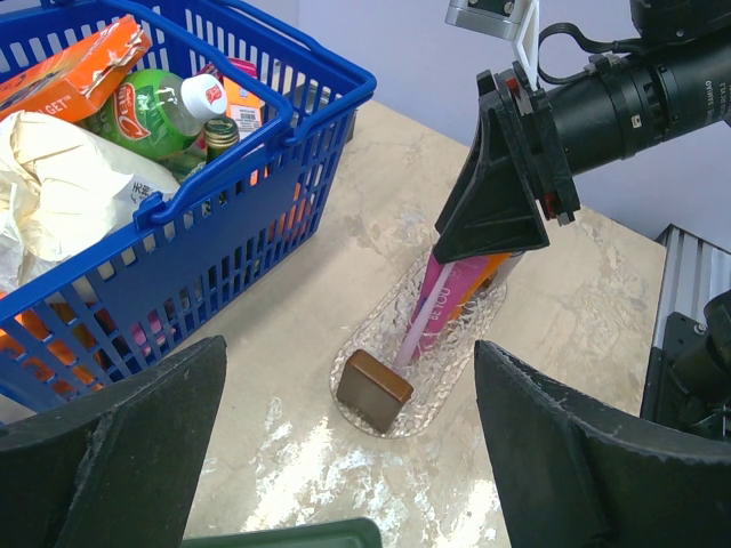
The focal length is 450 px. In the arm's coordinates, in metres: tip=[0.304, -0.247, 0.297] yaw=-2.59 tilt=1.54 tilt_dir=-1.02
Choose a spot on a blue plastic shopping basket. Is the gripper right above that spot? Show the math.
Blue plastic shopping basket: at (191, 251)
Spot straight below the gripper: (310, 528)
Gap right in the image ≈ -0.112 m
Gap up in the image ≈ 0.161 m
Image right, in the arm's axes = (cos(yaw), sin(yaw)) = (cos(-2.59), sin(-2.59)) = (-0.852, -0.524)
Image up, in the arm's axes = (-sin(yaw), cos(yaw)) = (0.524, -0.852)
Move = gap right × image right + gap up × image up = -0.112 × (-0.852, -0.524) + 0.161 × (0.524, -0.852) = (0.180, -0.078) m
New position = tip + move = (0.304, -0.247) + (0.180, -0.078) = (0.484, -0.325) m
Distance to move = √(0.180² + (-0.078)²) = 0.196 m
Lined up (within 0.02 m)? 0.196 ≥ 0.02, so no
